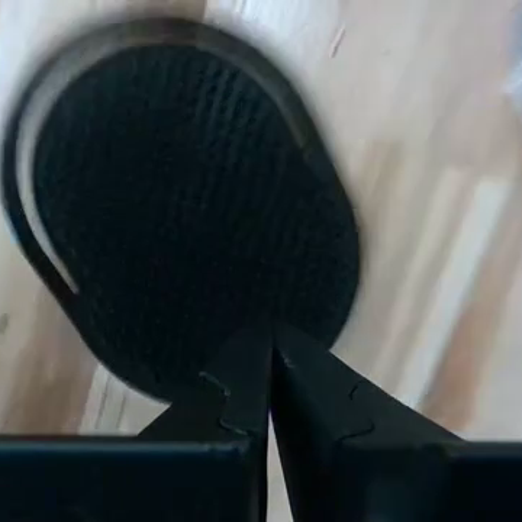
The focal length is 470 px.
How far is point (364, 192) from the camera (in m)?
0.125
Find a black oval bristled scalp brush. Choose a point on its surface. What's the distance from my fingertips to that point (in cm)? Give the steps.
Where the fingertips would meet: pixel (265, 347), depth: about 11.0 cm
Black oval bristled scalp brush: pixel (176, 197), depth: about 11.5 cm
Ahead = object depth - fingertip depth = 11.5 - 11.0 = 0.5 cm
Right of the fingertips: about -2.1 cm
Down from the fingertips: about -3.6 cm
Total distance = sqrt(ahead^2 + right^2 + down^2) = sqrt(0.5^2 + (-2.1)^2 + (-3.6)^2) = 4.2 cm
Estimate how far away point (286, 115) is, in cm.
11.5
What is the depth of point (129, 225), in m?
0.116
